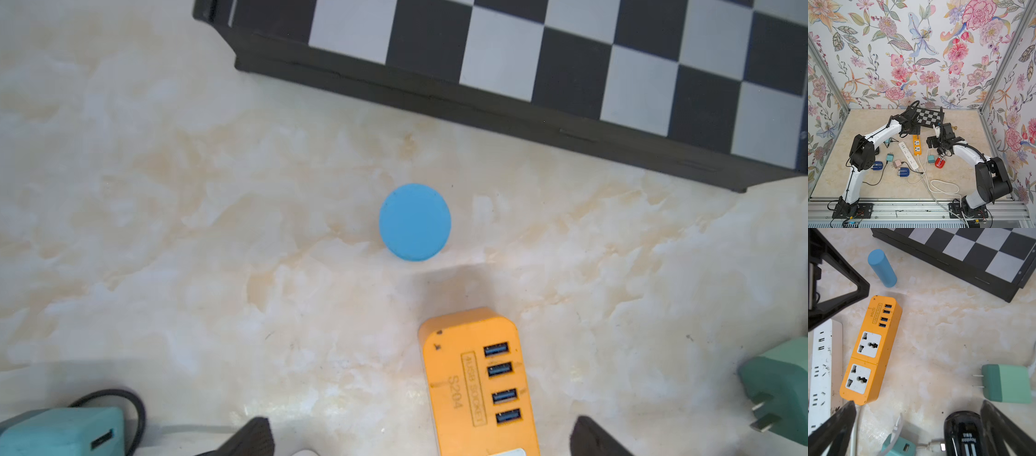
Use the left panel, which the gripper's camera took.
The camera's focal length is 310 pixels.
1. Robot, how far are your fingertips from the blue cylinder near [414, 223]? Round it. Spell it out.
three inches
